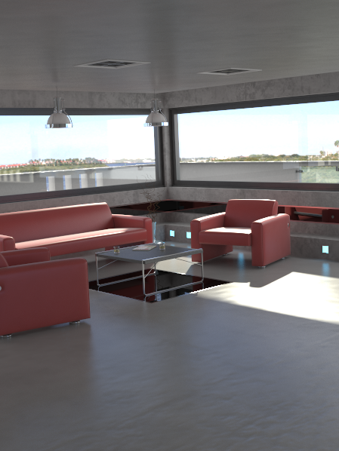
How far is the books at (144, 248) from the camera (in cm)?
893.5
